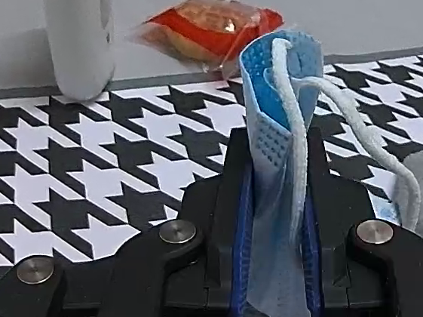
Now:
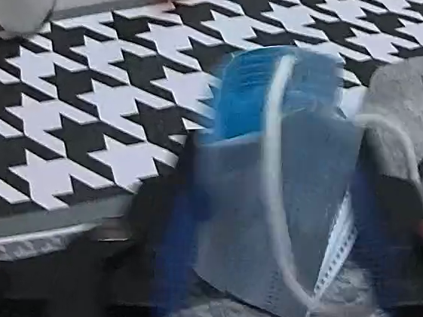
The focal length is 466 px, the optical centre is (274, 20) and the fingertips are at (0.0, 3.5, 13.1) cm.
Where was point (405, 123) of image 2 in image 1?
out of view
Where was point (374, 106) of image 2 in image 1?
[412, 186]
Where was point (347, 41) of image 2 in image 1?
[389, 125]
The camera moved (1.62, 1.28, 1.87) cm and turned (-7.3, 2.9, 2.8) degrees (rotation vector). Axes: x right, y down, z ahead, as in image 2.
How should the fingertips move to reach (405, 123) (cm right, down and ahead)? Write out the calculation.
In image 1: out of view, so can't triangulate
Estimated depth ~ 17.9 cm
Right of the camera ~ 5.3 cm
Down from the camera ~ 4.1 cm
From the fingertips = (right, down, depth) - fingertips = (5.3, 4.1, 17.9) - (0.0, 3.5, 13.1) = (5.3, 0.6, 4.8) cm
Would closing now pinch that exact spot? no
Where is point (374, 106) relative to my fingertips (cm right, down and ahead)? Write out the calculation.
In image 1: (412, 186)
Lens distortion: too large to triangulate
Estimated depth ~ 18.9 cm
Right of the camera = (x - centre x) * depth / focal length = (374 - 274) * 18.9 / 466 = 4.1 cm
Down from the camera = (y - centre y) * depth / focal length = (106 - 20) * 18.9 / 466 = 3.5 cm
From the fingertips = (right, down, depth) - fingertips = (4.1, 3.5, 18.9) - (0.0, 3.5, 13.1) = (4.1, 0.0, 5.8) cm
Would closing now pinch that exact spot? no
